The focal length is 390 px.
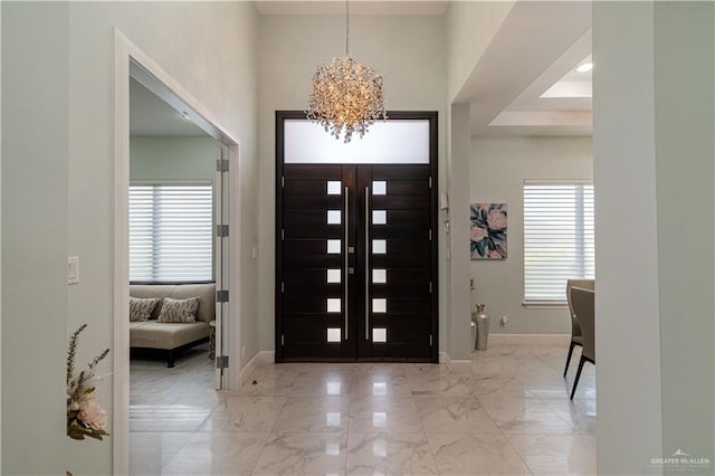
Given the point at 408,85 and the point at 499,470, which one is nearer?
the point at 499,470

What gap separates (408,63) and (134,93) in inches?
127

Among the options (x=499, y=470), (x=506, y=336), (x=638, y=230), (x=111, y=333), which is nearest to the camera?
(x=638, y=230)

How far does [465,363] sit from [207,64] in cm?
397

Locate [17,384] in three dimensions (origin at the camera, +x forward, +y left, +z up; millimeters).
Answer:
(840, 731, -316)

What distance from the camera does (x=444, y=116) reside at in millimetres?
4793

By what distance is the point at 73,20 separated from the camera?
5.55 feet

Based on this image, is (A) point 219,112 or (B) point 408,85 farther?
(B) point 408,85

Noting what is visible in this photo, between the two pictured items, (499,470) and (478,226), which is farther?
(478,226)

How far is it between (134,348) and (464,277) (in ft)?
13.6

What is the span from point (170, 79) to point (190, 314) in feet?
11.7

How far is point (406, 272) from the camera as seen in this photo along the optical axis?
480cm

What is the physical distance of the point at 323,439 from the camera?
2.84m

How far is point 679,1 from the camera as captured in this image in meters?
1.00

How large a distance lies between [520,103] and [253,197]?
356 centimetres

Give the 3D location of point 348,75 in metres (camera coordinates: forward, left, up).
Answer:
(3.50, 0.09, 1.46)

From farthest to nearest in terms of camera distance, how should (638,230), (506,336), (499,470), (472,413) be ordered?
(506,336) → (472,413) → (499,470) → (638,230)

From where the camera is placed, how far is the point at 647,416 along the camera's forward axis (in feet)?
3.48

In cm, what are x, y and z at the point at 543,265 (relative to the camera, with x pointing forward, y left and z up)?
(584, -278, -41)

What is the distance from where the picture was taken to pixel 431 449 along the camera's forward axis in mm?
2693

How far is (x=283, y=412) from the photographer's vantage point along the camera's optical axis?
3312 millimetres

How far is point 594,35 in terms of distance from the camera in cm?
131

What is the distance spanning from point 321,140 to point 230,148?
4.15ft
